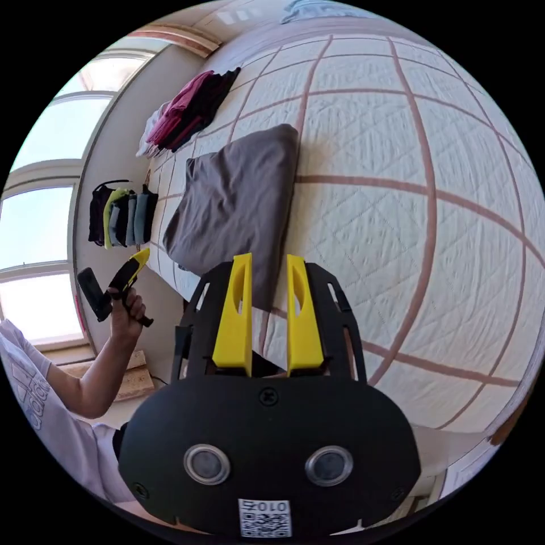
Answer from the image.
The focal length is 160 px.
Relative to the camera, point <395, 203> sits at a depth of 13.4 centimeters.
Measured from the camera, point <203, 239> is 28.7 centimeters away.
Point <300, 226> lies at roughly 20.5 centimeters from the camera.
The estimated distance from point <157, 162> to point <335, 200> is 99.1 centimeters.
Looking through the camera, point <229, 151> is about 22.4 centimeters away.
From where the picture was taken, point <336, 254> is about 18.2 centimeters away.
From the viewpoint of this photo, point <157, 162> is 59.3 centimeters away.
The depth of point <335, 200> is 17.4 centimeters.
